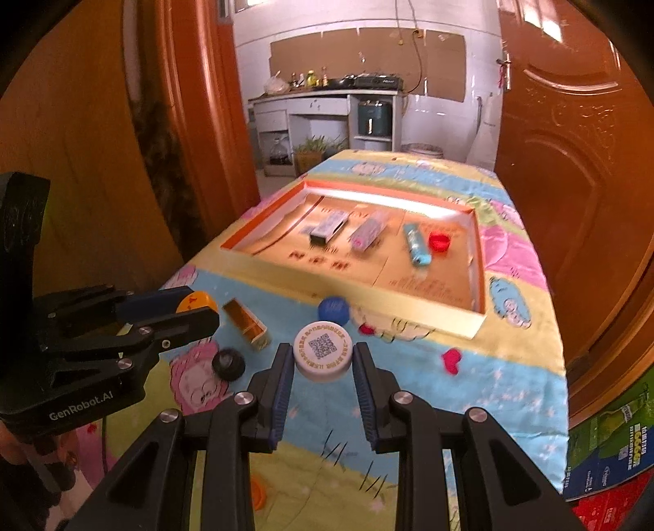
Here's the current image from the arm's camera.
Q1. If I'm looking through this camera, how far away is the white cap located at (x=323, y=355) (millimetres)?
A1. approx. 116 mm

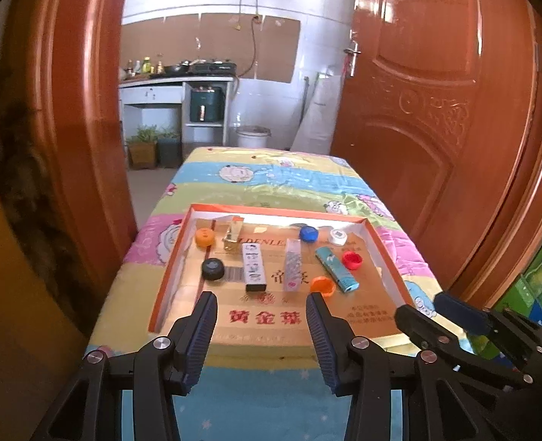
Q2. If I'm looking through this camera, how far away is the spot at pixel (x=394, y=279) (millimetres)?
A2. approx. 292 mm

